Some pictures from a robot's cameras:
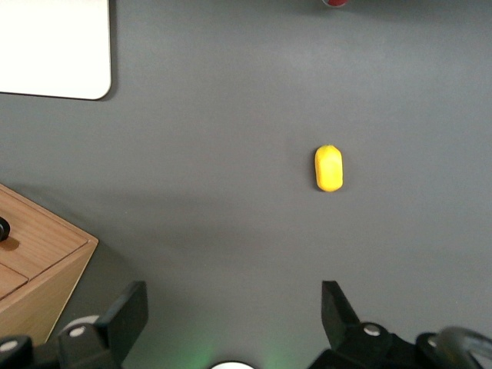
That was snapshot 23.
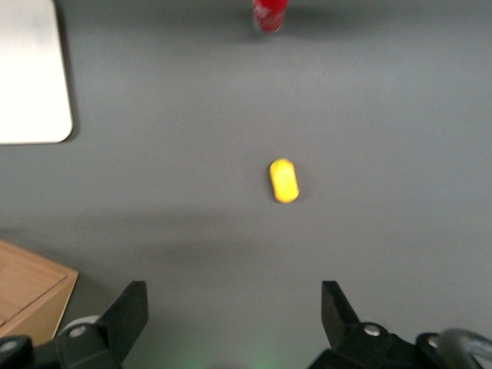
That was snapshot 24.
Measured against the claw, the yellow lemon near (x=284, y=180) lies right.
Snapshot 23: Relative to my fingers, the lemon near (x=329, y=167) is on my right.
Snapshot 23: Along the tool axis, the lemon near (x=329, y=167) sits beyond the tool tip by 35.9 cm.
